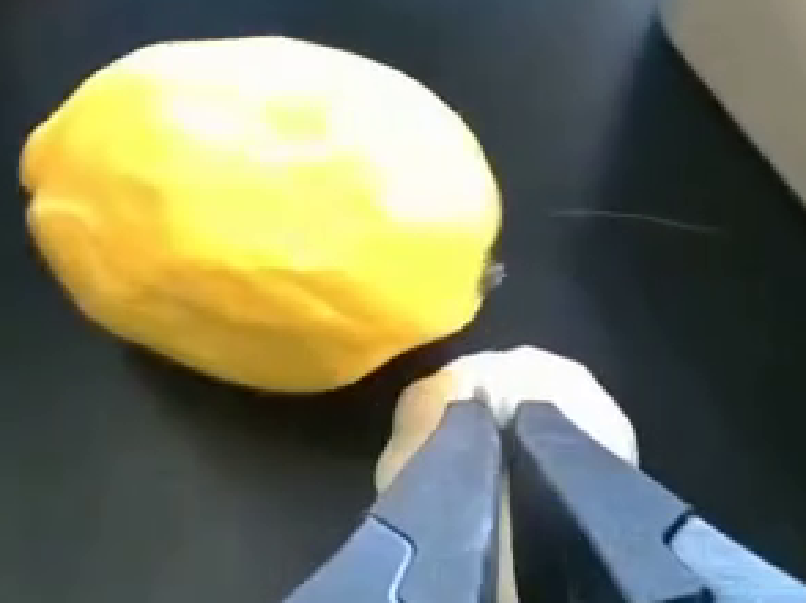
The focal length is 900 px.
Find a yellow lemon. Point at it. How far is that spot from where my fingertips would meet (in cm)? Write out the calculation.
Where the fingertips would meet: at (516, 442), depth ≈ 10.9 cm
Yellow lemon: at (264, 193), depth ≈ 11.0 cm
Forward = object depth - fingertip depth = 11.0 - 10.9 = 0.1 cm
Right of the fingertips ≈ -3.1 cm
Down from the fingertips ≈ -3.0 cm
Total distance = √(forward² + right² + down²) = √(0.1² + (-3.1)² + (-3.0)²) = 4.3 cm
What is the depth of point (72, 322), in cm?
15.0
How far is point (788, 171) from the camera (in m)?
0.163
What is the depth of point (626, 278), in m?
0.156
